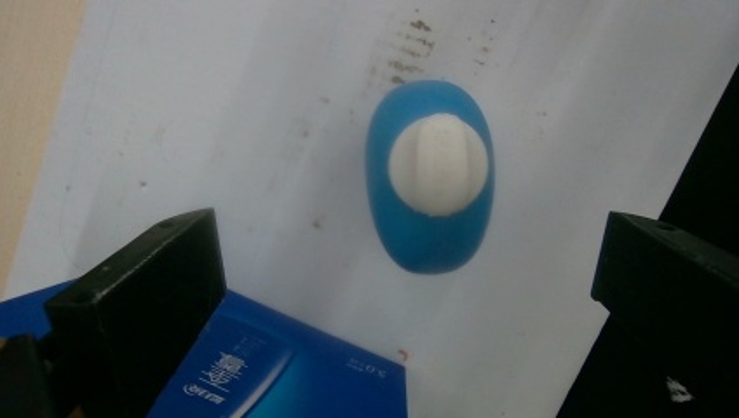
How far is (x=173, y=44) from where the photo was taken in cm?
31.1

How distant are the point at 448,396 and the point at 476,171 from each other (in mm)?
275

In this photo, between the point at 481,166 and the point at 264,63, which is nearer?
the point at 481,166

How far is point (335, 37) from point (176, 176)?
0.177 m

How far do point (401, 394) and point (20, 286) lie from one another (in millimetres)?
355

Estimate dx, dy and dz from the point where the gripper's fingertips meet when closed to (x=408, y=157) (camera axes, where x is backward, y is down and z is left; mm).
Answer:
(-9, -24, -3)

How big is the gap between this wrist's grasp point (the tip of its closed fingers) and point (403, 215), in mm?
27

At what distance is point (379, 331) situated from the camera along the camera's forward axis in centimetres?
32.7

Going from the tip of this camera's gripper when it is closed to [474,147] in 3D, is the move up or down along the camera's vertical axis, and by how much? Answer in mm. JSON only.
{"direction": "up", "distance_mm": 27}

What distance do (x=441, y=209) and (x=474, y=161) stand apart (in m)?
0.019

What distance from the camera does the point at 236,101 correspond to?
31.3 cm

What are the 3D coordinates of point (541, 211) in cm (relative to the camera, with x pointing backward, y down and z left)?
(-30.8, 0.2, -14.0)

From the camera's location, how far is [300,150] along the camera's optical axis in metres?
0.314

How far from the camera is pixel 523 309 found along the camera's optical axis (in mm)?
318

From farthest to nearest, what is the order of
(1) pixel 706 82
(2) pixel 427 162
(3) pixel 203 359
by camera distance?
(1) pixel 706 82, (3) pixel 203 359, (2) pixel 427 162

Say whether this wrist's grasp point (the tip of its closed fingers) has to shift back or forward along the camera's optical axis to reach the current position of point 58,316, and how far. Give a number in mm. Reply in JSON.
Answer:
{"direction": "back", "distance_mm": 56}

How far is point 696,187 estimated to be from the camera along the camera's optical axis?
0.991 feet

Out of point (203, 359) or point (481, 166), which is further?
point (203, 359)

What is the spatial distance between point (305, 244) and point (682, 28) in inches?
13.43

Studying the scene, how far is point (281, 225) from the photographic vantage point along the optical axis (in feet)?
1.056

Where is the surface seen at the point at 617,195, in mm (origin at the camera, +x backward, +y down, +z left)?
(-304, -11, -201)

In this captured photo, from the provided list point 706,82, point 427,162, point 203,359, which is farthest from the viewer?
point 706,82

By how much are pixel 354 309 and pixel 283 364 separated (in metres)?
0.084

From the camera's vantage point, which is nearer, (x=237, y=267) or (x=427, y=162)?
(x=427, y=162)

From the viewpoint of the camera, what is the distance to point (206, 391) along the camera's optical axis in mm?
207

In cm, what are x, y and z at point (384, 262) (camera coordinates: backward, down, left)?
(-32.0, 4.4, -1.2)

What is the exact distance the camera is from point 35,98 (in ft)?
1.110
